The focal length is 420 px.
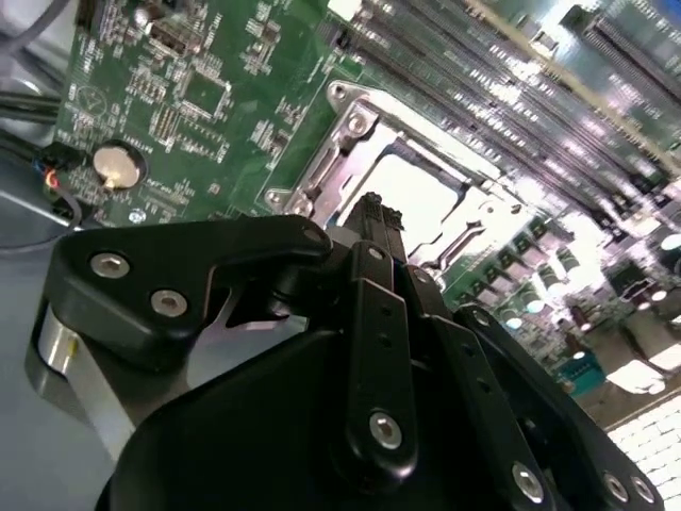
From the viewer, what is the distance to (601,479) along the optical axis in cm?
7.6

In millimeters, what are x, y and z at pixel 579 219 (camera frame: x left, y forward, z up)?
(-110, 192, 15)

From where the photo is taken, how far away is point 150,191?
19.7 centimetres

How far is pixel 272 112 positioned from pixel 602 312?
0.196 m

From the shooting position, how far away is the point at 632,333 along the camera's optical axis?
215 millimetres

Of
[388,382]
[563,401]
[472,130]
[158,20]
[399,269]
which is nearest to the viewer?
[388,382]

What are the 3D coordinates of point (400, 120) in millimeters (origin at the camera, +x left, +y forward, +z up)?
(-25, 168, 53)

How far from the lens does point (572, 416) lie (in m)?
0.091

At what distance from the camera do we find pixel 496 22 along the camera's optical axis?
147 mm

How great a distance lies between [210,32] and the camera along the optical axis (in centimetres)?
15.6

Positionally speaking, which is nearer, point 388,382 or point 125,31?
point 388,382

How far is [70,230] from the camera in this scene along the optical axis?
0.187 metres

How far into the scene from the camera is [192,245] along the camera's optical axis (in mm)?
87

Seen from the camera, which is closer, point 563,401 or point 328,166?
point 563,401

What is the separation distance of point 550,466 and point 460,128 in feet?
0.409

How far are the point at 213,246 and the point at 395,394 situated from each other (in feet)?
0.158

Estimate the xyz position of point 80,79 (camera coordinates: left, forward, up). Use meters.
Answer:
(0.104, 0.169, 0.070)

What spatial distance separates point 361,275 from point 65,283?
0.202 feet

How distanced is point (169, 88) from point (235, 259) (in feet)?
0.371

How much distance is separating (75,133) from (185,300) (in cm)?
15.2

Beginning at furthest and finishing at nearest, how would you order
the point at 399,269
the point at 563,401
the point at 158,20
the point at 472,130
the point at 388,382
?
1. the point at 472,130
2. the point at 158,20
3. the point at 399,269
4. the point at 563,401
5. the point at 388,382

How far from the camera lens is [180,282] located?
0.077 metres

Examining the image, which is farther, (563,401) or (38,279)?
(38,279)
